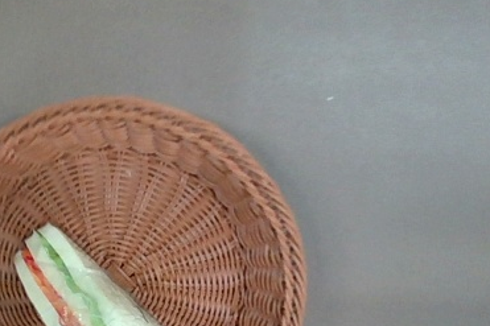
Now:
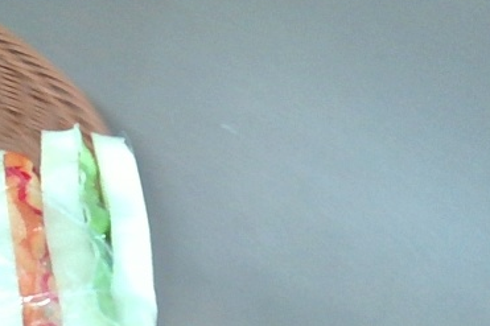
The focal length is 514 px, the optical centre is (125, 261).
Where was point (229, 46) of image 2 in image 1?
[312, 32]
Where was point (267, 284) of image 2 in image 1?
[403, 219]
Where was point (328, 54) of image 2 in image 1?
[403, 6]
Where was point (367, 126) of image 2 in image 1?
[456, 54]
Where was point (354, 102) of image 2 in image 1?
[439, 38]
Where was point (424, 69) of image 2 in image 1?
out of view
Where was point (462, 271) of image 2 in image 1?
out of view
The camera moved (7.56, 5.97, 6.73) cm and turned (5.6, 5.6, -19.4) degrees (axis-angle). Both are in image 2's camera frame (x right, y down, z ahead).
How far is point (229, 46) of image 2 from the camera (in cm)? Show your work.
Same point in image 1: (312, 32)
Lens distortion: small
Without the rotation = (312, 32) rotated by (-5.6, -5.6, 19.4) degrees = (305, 157)
Parallax in y = 157 - 46 = 111 px
Pixels from centre = 157 - 261 = -104 px
Depth = (focal length · move down - pixels from centre · move ahead) / parallax = (514 · 5.97 - (-104) · 6.73) / 111 = (3068.58 - (-699.92)) / 111 = 3768.5 / 111 = 34.0 cm
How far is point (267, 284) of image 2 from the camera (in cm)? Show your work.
Same point in image 1: (403, 219)
Lens distortion: small
Without the rotation = (403, 219) rotated by (-5.6, -5.6, 19.4) degrees = (333, 352)
Parallax in y = 352 - 284 = 68 px
Pixels from centre = 352 - 261 = 91 px
Depth = (focal length · move down - pixels from centre · move ahead) / parallax = (514 · 5.97 - 91 · 6.73) / 68 = (3068.58 - 612.43) / 68 = 2456.15 / 68 = 36.1 cm
